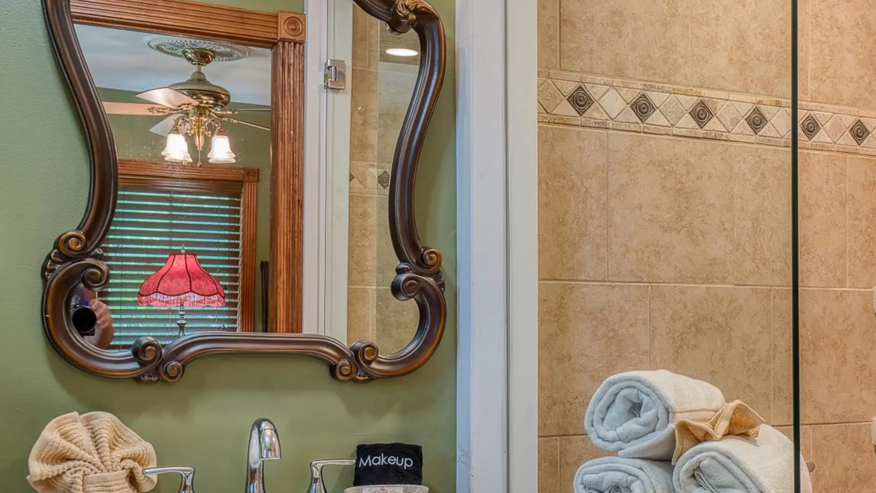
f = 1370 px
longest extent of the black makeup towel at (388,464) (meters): 0.12
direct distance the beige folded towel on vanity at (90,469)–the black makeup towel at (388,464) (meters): 0.51
